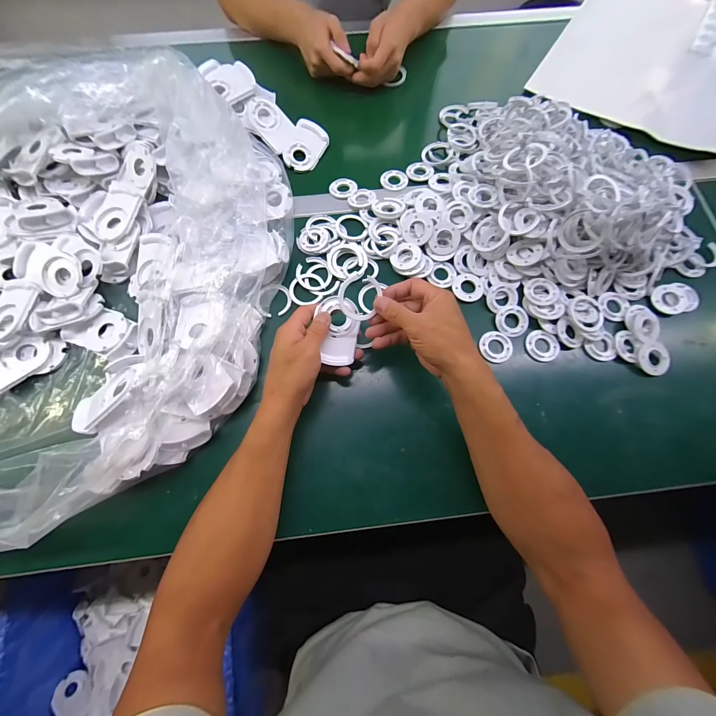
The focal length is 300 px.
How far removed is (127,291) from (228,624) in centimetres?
42.9

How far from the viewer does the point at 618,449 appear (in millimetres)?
395

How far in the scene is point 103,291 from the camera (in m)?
0.432

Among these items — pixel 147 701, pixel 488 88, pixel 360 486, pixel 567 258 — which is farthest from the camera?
pixel 488 88

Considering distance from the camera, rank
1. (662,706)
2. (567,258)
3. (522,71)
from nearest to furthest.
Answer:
(662,706) → (567,258) → (522,71)

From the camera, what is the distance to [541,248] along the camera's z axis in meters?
0.416

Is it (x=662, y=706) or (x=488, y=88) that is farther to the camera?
(x=488, y=88)

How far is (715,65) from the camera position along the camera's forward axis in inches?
21.49

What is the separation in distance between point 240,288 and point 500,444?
1.096ft

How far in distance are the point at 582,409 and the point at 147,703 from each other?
1.676ft

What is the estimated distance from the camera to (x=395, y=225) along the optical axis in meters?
0.467

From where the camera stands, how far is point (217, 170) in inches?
15.22

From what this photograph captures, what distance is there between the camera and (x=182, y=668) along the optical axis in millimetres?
244

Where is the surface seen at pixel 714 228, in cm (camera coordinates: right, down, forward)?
(54.7, -19.9, 46.7)

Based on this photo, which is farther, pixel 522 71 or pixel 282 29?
pixel 522 71

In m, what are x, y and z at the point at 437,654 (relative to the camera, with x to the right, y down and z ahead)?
(0.086, 0.320, 0.329)

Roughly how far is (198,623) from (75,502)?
176 millimetres

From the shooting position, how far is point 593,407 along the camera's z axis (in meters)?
0.395

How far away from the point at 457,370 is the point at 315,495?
0.726 feet

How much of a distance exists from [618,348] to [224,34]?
99.5 cm

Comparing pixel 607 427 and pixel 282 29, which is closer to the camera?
pixel 607 427

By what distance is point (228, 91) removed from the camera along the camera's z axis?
48.8 cm

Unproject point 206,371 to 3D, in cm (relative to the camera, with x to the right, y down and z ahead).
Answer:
(-17.3, 1.6, 34.8)
